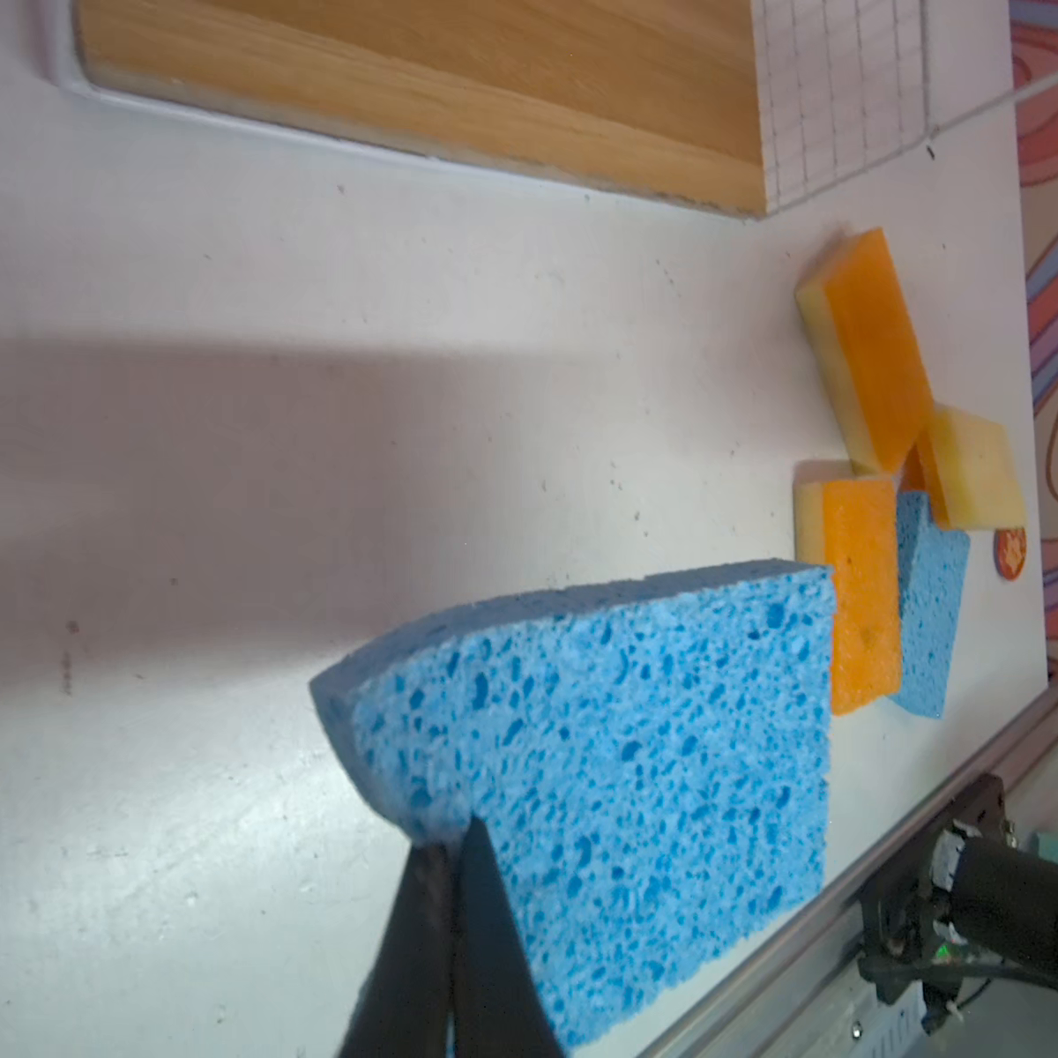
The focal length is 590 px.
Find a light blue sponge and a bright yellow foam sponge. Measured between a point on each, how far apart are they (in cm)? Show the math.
Light blue sponge: pixel (929, 548), depth ≈ 37.6 cm
Bright yellow foam sponge: pixel (964, 457), depth ≈ 36.7 cm
Difference across the image ≈ 5.6 cm
Depth difference = 37.6 − 36.7 = 0.9 cm
Total distance = √(difference across the image² + depth difference²) = √(5.6² + 0.9²) = 5.7 cm
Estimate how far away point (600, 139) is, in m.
0.234
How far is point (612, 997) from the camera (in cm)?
10.7
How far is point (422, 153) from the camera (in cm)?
20.2
